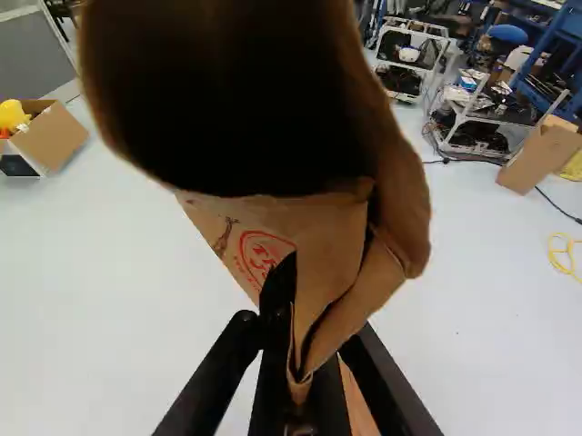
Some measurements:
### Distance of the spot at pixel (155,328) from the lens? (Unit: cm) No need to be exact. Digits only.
83

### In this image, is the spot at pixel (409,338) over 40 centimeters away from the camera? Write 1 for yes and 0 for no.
1

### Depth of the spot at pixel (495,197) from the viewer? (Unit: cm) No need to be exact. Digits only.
139

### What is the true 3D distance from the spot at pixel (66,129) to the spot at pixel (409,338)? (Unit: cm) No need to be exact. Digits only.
221

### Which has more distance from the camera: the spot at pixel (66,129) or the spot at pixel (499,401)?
spot at pixel (66,129)

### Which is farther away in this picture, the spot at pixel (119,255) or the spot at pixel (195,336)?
spot at pixel (119,255)

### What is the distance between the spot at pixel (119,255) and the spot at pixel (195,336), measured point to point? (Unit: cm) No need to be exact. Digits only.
56

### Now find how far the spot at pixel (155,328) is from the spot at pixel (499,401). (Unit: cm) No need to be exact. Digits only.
129

